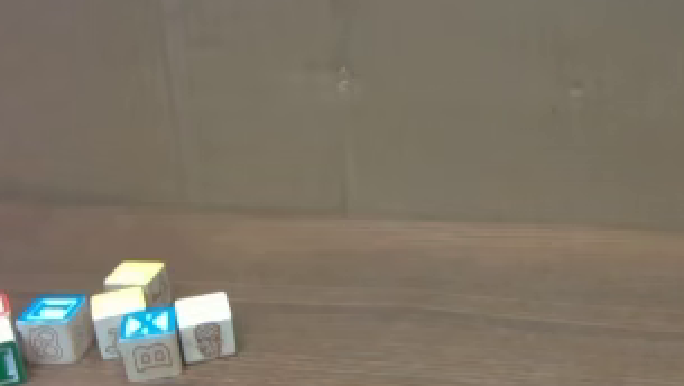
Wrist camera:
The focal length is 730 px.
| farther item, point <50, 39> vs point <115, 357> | point <50, 39> |
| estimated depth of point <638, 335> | 44 centimeters |
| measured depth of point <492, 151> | 60 centimeters |
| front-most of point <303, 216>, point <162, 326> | point <162, 326> |
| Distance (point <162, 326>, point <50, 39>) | 34 centimeters |
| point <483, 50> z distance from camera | 57 centimeters |
